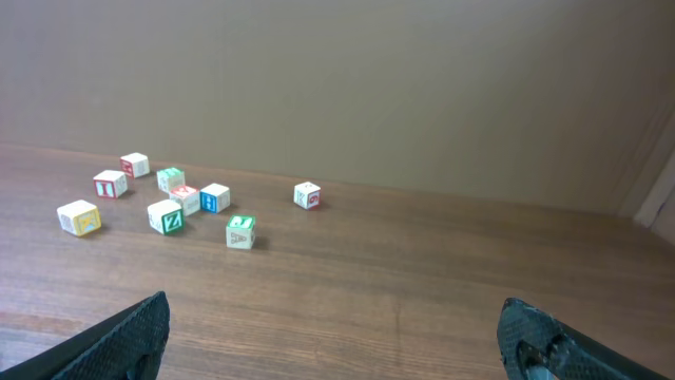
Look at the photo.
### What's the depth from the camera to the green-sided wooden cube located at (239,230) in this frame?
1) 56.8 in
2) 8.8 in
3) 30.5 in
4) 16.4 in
4) 16.4 in

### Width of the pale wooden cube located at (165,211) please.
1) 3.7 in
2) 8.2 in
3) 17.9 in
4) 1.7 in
4) 1.7 in

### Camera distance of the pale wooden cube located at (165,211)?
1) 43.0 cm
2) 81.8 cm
1) 43.0 cm

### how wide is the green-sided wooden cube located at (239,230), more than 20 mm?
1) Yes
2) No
1) Yes

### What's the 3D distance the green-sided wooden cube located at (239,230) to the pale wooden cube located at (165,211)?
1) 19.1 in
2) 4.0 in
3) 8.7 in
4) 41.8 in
2) 4.0 in

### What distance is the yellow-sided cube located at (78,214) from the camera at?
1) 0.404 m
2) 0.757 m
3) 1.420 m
1) 0.404 m

